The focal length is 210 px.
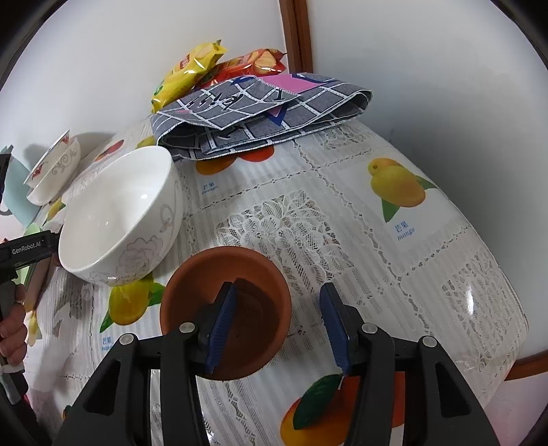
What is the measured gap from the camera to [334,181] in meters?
0.168

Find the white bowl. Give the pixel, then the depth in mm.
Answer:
[120, 213], 162 mm

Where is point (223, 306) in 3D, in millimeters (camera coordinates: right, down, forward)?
(-25, 32, 89)

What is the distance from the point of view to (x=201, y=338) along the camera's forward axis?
0.068 meters

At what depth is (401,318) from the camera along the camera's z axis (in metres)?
0.103

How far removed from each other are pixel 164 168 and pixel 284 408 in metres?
0.170

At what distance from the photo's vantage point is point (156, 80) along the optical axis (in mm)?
346

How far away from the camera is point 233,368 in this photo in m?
0.079

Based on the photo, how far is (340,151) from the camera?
0.193m

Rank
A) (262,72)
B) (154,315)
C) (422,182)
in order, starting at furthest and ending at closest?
(262,72) → (422,182) → (154,315)

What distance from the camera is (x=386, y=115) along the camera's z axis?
0.310 meters

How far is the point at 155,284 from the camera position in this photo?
13.9 cm

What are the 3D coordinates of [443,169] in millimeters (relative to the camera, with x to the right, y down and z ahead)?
(259, -100, 245)

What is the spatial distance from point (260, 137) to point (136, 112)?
0.436 meters

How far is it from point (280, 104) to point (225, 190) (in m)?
0.121

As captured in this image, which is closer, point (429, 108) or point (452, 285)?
point (452, 285)

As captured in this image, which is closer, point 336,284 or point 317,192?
point 336,284

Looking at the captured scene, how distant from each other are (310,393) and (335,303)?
5.7 cm
